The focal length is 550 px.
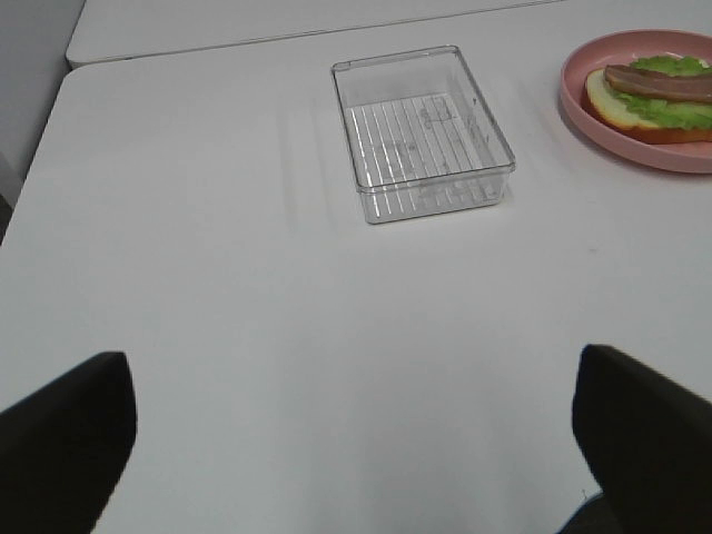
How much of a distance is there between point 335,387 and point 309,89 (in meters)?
0.365

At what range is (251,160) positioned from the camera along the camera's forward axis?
55.1 centimetres

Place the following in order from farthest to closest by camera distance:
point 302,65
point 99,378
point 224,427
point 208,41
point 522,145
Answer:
point 208,41
point 302,65
point 522,145
point 224,427
point 99,378

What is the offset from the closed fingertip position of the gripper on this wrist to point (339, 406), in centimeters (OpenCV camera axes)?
(-1.0, 8.1, 25.6)

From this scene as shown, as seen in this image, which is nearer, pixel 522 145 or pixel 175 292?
pixel 175 292

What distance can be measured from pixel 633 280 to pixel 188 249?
36.5 centimetres

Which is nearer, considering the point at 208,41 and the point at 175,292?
the point at 175,292

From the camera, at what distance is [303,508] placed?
0.336 meters

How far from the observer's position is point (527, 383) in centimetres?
37.9

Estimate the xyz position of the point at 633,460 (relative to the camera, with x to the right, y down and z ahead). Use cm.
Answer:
(5.1, 3.9, 10.0)

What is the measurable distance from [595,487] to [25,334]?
0.422 m

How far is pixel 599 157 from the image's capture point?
519 mm

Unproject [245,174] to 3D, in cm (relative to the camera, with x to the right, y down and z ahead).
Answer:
(-10.7, -6.7, 53.9)

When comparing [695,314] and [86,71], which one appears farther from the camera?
[86,71]

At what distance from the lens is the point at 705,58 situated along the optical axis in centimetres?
58.0

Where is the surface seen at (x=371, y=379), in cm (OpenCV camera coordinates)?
(1.2, 9.7, 38.8)

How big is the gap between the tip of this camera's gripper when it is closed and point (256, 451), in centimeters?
27.0

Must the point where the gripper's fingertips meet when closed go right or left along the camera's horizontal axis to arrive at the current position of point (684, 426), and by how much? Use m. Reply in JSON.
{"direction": "right", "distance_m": 0.051}

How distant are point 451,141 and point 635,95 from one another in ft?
0.573

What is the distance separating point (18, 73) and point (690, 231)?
666 mm

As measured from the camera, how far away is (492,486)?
0.337 metres

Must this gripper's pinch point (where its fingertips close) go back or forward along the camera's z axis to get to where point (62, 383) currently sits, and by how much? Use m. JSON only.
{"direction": "back", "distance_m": 0.021}

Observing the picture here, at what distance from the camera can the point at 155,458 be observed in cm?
36.3

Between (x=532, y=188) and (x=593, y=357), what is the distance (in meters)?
0.410

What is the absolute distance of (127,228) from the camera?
19.76 inches

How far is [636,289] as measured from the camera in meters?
0.422

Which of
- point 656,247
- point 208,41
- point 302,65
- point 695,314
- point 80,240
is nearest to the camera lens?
point 695,314
